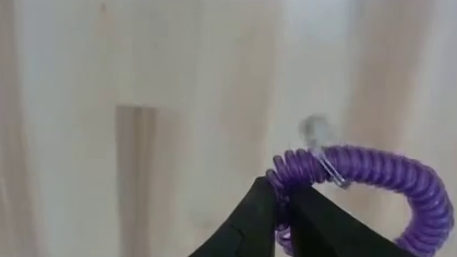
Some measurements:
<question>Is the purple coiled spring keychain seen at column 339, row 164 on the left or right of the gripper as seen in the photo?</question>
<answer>Right.</answer>
